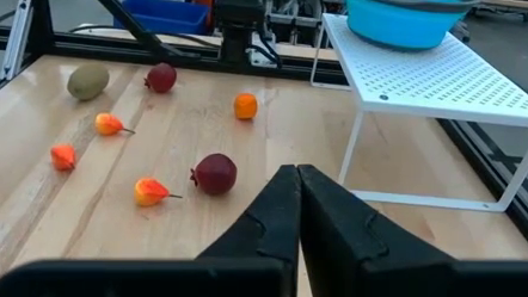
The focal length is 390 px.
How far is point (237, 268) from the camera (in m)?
0.035
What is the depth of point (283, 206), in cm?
7.7
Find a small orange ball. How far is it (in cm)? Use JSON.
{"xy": [246, 104], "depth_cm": 58.8}
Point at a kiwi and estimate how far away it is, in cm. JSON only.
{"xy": [90, 78], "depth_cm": 58.9}
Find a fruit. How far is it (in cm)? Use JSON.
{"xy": [214, 173], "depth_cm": 43.2}
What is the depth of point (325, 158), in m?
0.537
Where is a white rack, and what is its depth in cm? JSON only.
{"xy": [437, 82], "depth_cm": 46.1}
